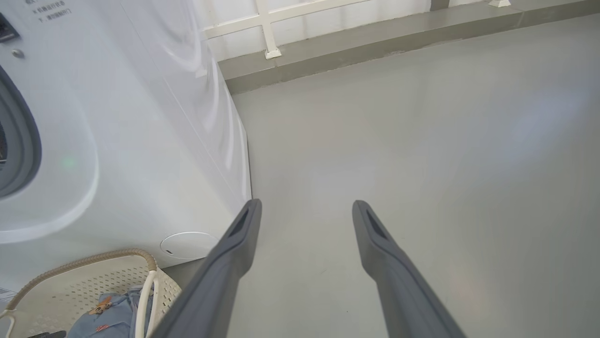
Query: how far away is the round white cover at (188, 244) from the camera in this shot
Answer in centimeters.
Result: 41.7
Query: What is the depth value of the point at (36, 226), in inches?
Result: 13.0
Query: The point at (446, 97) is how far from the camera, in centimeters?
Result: 70.1
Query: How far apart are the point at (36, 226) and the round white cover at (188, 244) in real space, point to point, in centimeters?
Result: 21.8
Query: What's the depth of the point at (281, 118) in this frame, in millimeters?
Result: 798
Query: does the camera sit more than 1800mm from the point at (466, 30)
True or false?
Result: False.
